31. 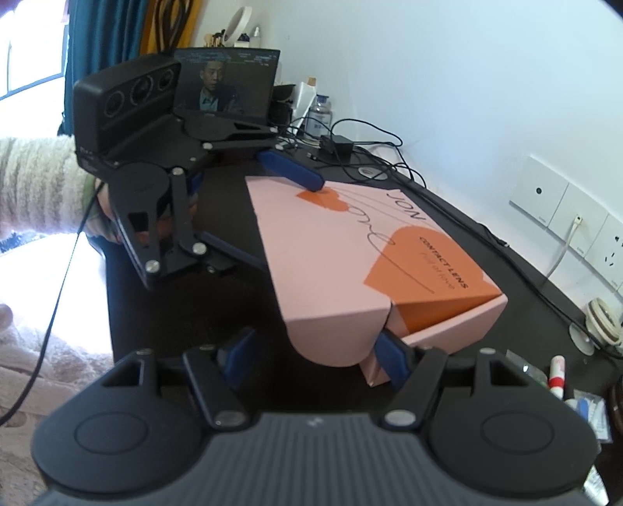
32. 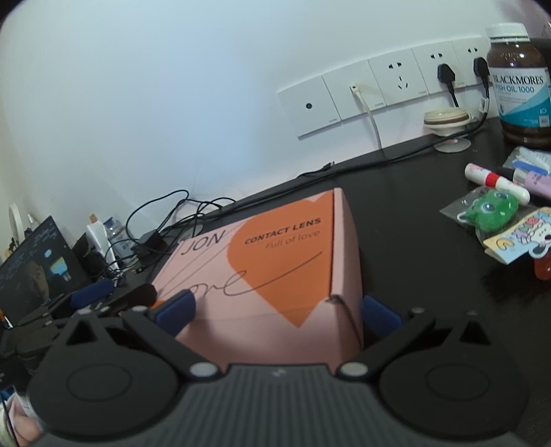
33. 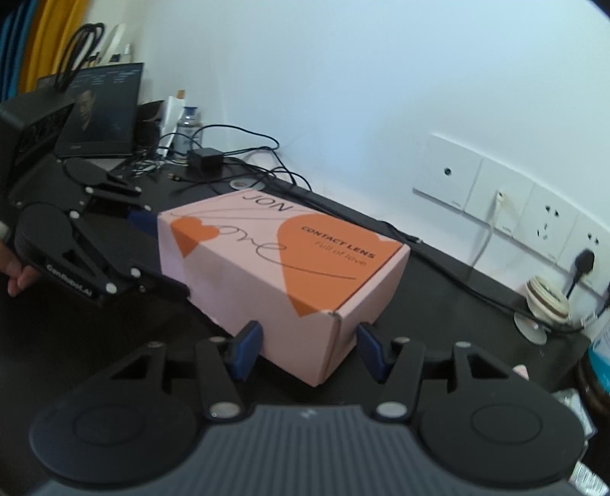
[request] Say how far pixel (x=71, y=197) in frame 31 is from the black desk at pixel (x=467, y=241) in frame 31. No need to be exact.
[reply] They're about 52 cm apart.
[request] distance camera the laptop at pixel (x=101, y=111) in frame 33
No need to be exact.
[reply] Somewhere near 48 cm.
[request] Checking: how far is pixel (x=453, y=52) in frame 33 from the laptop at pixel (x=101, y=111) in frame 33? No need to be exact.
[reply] They're about 74 cm apart.
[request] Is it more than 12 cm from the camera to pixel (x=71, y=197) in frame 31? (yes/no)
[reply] Yes
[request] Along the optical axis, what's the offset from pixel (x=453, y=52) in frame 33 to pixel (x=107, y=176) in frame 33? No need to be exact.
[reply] Depth difference is -9 cm.
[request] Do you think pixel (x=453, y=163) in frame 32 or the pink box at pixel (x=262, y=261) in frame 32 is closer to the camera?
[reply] The pink box at pixel (x=262, y=261) in frame 32 is closer to the camera.
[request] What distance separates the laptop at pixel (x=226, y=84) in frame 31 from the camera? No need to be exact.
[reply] It's 66 cm away.
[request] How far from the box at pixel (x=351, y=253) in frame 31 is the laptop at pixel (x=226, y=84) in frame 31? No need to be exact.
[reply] Best guess: 75 cm.
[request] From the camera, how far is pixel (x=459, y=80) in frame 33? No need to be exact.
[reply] I'd say 30 cm.
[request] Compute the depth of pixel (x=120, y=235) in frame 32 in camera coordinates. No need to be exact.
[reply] 63 cm, roughly.
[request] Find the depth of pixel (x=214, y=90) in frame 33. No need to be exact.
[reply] Somewhere near 58 cm.
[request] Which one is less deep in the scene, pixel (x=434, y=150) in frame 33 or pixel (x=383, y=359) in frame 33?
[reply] That would be pixel (x=383, y=359) in frame 33.
